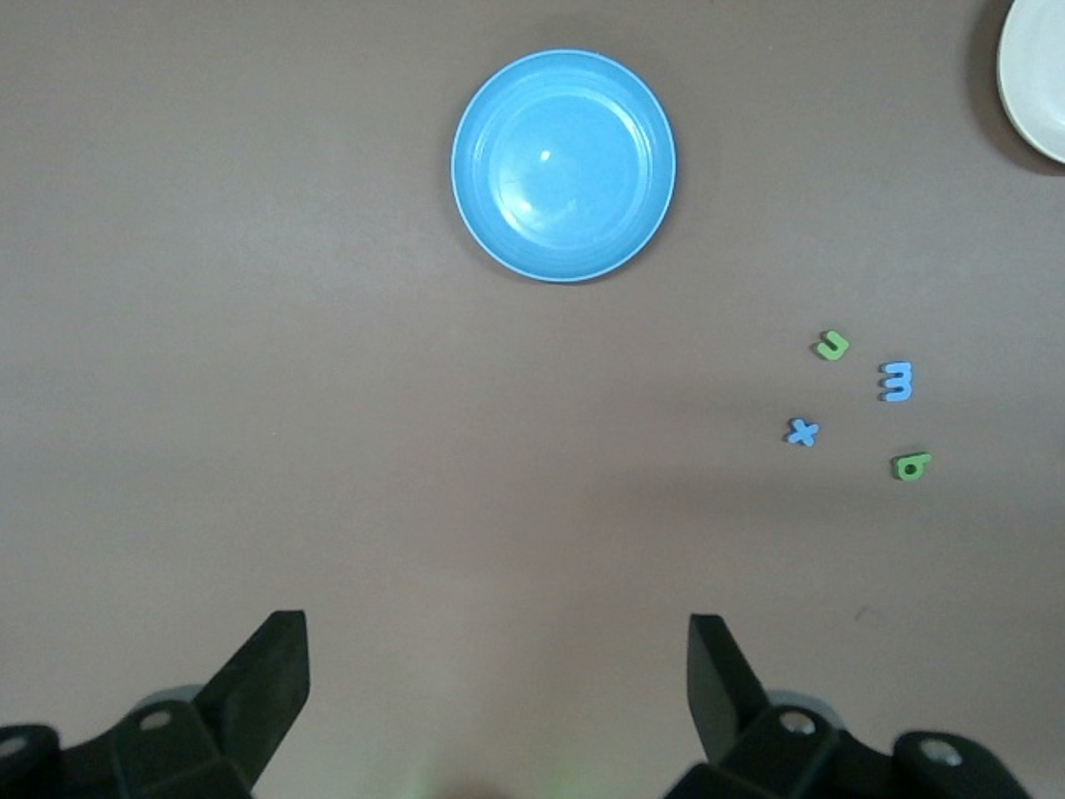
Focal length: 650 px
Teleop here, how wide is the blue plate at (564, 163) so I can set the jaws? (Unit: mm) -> 201 mm
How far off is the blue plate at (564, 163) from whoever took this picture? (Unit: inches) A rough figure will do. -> 23 in
